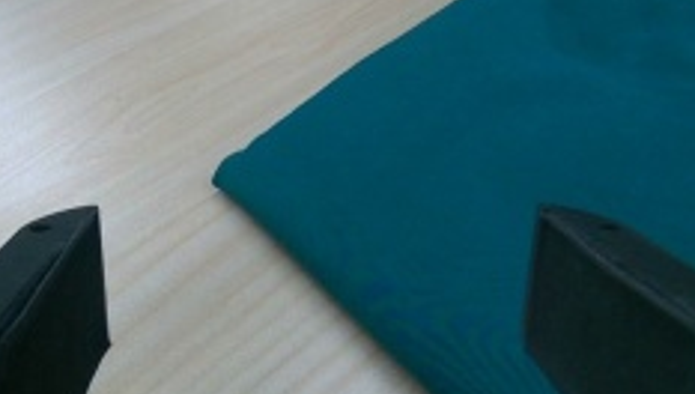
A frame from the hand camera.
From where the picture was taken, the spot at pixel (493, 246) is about 19.5 cm away.
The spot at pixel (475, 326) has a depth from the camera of 17.3 cm.
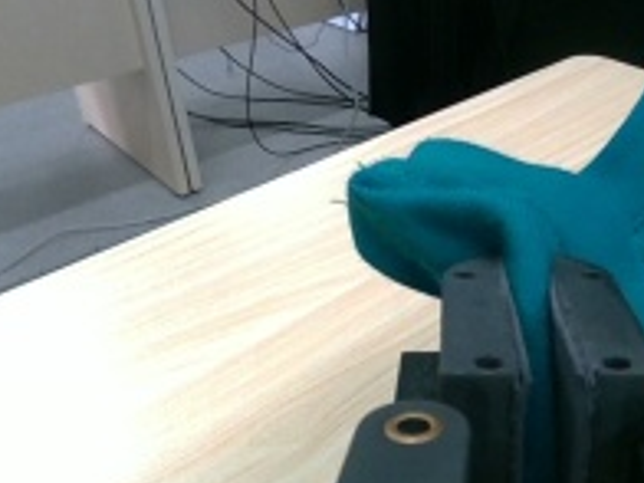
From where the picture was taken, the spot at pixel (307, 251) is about 39.8 cm away.
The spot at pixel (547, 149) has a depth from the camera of 46.9 cm.
